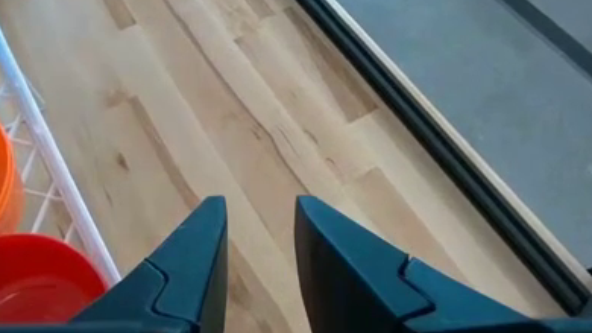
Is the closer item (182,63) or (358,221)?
(358,221)

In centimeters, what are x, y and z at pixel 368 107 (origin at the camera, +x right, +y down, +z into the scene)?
(7.5, -6.4, 54.6)

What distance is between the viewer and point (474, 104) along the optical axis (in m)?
1.566

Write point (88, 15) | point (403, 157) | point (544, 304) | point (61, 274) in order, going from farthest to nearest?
point (88, 15)
point (403, 157)
point (544, 304)
point (61, 274)

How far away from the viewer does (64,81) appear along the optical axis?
532mm

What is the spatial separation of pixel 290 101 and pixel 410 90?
0.421 ft

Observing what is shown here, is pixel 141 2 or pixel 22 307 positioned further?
pixel 141 2

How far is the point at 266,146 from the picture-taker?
0.517 meters

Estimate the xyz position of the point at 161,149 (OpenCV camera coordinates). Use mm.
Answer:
(-141, -18, 505)

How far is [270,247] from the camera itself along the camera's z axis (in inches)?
18.53

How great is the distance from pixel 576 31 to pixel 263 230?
1650 mm

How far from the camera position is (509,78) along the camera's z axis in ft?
5.329

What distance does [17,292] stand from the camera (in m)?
0.283

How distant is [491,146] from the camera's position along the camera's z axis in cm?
150.3

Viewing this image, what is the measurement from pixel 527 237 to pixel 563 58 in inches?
55.62

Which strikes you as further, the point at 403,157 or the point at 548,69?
the point at 548,69

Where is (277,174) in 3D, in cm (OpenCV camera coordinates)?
(-2.1, 0.7, 50.4)

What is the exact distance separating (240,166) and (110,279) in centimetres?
22.6

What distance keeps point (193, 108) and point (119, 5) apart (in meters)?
0.185

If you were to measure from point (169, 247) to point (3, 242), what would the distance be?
234 mm

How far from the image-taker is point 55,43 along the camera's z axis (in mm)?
555

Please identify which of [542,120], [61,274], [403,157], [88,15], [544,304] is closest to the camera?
[61,274]

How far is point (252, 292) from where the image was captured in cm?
45.1
